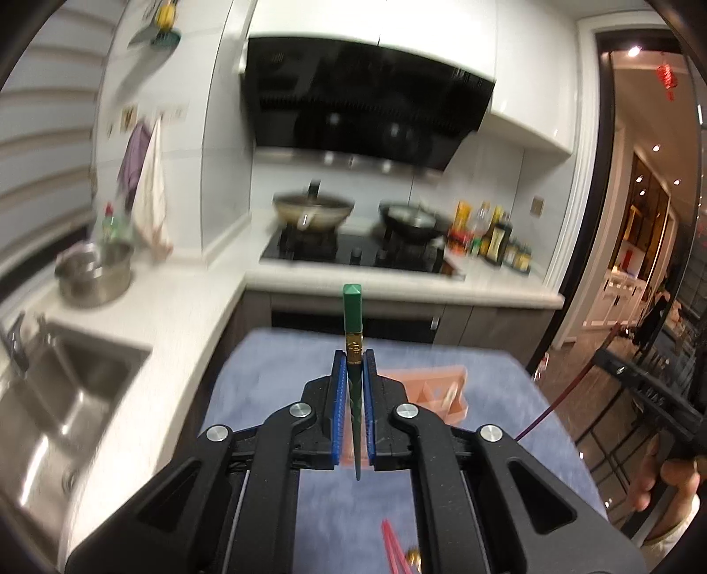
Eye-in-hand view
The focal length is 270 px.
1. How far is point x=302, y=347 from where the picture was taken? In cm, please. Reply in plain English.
Looking through the camera, point x=302, y=347 is about 60.8 centimetres away.
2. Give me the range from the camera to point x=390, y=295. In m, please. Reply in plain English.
The distance between the lens and point x=390, y=295 is 0.865 metres.
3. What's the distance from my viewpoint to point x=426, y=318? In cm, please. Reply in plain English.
Seen from the camera, point x=426, y=318 lies at a depth of 94.4 centimetres.
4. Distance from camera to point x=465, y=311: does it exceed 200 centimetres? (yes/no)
No.
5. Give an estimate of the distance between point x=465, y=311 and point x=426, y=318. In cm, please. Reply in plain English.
The distance separating point x=465, y=311 and point x=426, y=318 is roughly 15.8 centimetres.
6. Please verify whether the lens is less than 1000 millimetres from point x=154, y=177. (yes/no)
Yes.
